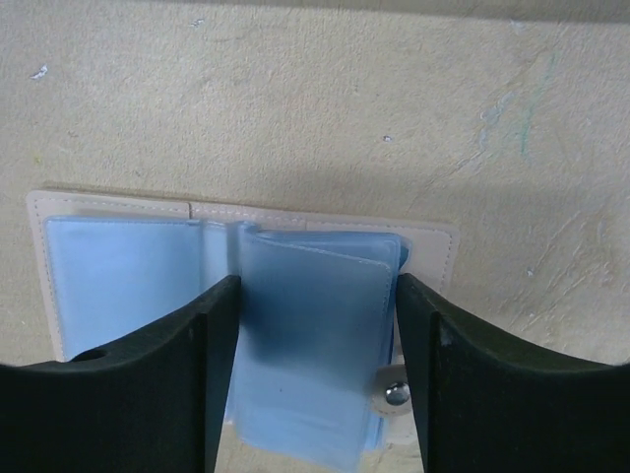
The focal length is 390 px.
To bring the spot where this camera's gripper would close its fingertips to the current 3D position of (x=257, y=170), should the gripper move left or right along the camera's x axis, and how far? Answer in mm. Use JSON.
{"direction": "left", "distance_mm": 22}

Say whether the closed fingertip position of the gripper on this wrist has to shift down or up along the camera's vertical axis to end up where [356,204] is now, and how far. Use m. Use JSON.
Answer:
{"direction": "up", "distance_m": 0.029}

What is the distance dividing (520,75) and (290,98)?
77mm

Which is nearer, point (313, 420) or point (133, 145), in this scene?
point (133, 145)

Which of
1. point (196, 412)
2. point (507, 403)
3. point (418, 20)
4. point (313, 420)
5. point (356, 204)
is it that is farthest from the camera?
point (313, 420)

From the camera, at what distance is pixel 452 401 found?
0.287ft

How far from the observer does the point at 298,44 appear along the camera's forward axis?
0.123 metres

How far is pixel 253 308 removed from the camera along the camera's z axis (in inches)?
6.10

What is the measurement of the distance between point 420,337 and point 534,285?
0.229 feet

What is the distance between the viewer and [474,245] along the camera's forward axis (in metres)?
0.149

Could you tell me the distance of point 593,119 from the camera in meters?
0.132

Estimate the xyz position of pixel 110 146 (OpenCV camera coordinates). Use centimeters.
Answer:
(-7.4, -3.3, 13.4)

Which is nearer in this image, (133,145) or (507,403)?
(507,403)

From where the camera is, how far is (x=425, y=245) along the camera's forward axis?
0.487ft

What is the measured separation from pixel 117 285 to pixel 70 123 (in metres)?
0.061

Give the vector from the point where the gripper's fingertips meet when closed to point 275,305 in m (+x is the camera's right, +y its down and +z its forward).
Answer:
(-0.017, 0.010, 0.004)

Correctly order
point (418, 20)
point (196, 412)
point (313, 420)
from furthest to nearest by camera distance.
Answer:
point (313, 420)
point (418, 20)
point (196, 412)

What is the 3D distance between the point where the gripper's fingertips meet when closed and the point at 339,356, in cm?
3.3

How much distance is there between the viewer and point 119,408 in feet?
0.198

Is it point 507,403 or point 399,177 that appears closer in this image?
point 507,403

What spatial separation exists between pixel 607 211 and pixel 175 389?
15.8 centimetres

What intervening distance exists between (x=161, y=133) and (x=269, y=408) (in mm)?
122

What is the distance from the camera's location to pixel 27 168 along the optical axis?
0.136m

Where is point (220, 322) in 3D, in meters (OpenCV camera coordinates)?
(-0.030, 0.025, 0.117)

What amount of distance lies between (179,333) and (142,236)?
0.231 ft

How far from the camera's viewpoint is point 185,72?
0.126m

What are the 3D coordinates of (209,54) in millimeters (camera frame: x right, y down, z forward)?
(-36, -60, 124)
